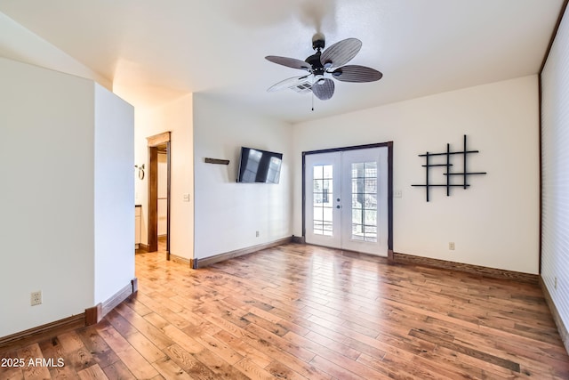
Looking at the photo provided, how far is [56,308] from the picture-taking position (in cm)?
229

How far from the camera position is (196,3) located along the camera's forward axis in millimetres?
2084

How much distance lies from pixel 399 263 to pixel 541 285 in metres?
1.70

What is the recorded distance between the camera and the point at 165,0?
205cm

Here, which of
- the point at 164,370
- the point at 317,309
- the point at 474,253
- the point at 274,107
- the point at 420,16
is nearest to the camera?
the point at 164,370

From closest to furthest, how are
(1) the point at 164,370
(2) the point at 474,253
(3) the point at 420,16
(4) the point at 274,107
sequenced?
(1) the point at 164,370
(3) the point at 420,16
(2) the point at 474,253
(4) the point at 274,107

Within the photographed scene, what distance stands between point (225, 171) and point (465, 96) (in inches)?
156

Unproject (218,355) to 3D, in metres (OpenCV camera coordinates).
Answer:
(-0.51, 1.26, 1.98)

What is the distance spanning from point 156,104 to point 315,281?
3.99m

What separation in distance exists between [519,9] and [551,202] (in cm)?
200

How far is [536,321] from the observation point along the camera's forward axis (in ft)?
8.03

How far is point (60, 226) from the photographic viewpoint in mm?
2297

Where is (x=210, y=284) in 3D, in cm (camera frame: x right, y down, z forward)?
(-98, 125, 344)

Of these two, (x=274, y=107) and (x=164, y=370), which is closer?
(x=164, y=370)

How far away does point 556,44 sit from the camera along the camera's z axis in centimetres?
247

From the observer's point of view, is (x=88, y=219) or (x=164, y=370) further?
(x=88, y=219)

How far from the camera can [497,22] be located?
2.31 meters

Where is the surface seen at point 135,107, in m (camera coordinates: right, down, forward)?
(-2.74, -1.52, 4.77)

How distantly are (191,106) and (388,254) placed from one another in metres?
4.16

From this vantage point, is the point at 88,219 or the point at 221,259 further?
the point at 221,259

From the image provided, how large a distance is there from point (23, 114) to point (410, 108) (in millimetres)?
4893

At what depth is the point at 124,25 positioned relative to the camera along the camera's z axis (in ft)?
7.71

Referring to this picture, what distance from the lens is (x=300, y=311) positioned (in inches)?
106
